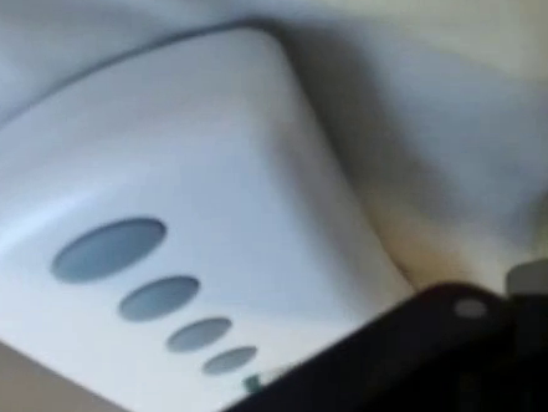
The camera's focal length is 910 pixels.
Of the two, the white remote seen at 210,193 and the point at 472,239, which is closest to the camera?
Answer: white remote seen at 210,193
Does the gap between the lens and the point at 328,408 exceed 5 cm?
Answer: yes
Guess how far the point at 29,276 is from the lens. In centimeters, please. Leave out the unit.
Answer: 13.5
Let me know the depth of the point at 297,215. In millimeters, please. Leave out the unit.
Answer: 132
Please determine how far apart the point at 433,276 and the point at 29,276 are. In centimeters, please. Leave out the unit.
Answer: 7.4
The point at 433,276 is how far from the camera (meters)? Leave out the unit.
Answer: 0.172
